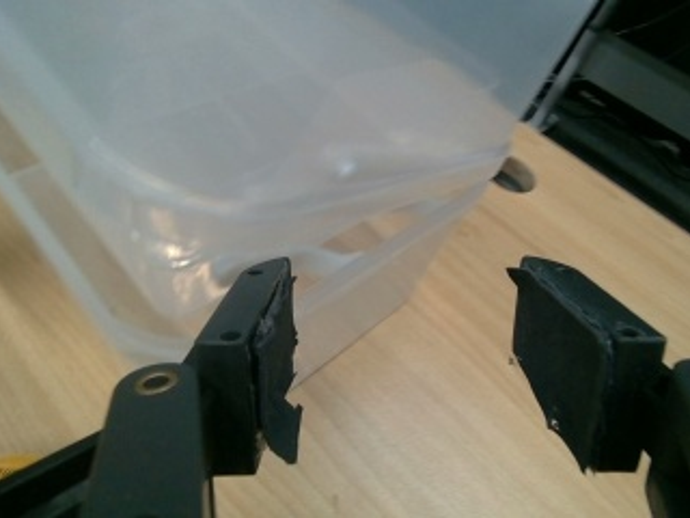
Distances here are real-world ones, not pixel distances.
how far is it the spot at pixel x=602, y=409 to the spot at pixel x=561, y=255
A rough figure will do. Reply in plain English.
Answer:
Looks like 31cm.
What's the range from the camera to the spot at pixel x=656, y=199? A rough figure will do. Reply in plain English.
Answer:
It's roughly 160cm from the lens.
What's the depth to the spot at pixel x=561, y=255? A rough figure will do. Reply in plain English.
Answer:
The spot at pixel x=561, y=255 sits about 35cm away.
